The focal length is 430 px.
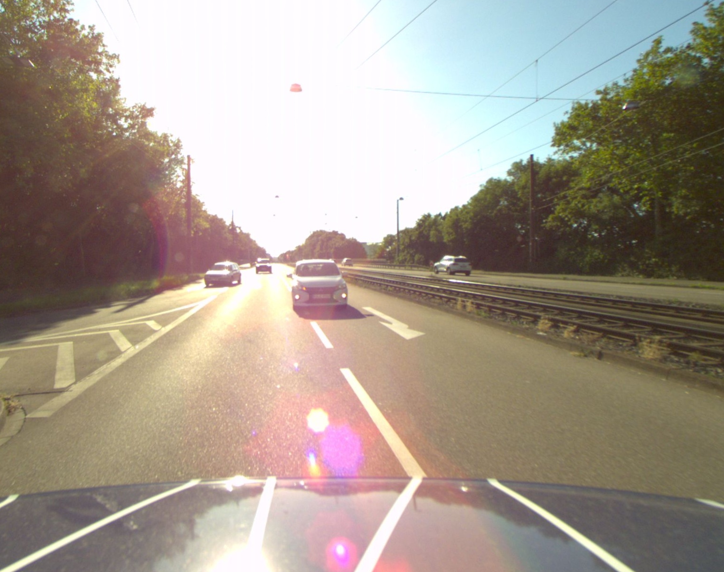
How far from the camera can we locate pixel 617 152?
1273 inches

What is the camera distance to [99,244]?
31001 millimetres

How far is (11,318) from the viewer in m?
12.5

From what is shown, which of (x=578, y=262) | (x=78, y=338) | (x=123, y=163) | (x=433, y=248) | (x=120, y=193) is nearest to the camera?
(x=78, y=338)

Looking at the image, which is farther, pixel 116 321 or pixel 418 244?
pixel 418 244

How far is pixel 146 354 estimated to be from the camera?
7.32 meters

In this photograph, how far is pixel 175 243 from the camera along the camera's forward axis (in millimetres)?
48542

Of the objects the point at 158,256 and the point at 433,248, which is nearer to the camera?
the point at 158,256

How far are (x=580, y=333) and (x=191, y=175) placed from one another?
37.4 metres

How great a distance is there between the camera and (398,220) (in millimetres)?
80855

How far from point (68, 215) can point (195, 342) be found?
73.8ft

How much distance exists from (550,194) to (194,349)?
45217mm

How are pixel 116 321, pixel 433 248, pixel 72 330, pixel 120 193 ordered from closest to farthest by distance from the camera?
pixel 72 330 → pixel 116 321 → pixel 120 193 → pixel 433 248

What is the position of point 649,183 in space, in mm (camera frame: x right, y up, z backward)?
(18346, 6974, -33003)

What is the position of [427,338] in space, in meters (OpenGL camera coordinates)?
(1.18, -1.04, -9.14)

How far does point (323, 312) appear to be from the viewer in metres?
13.1

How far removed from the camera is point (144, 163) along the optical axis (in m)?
25.7

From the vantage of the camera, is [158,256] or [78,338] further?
[158,256]

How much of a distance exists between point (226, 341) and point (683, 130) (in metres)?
33.8

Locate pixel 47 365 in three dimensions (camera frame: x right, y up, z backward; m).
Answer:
(-5.30, -1.37, -6.39)

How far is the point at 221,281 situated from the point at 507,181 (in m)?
37.3

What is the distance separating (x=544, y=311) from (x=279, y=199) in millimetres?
39593

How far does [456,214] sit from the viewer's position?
5918cm
